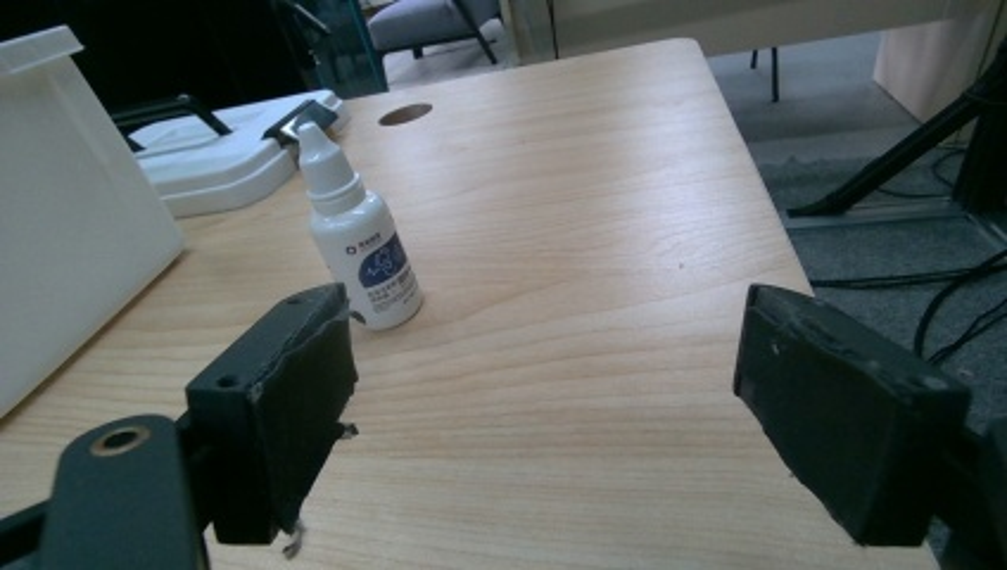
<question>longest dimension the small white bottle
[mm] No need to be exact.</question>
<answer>approx. 83 millimetres</answer>
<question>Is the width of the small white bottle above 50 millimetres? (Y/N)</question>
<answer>N</answer>
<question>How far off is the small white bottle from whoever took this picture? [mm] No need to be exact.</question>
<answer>approx. 187 millimetres</answer>
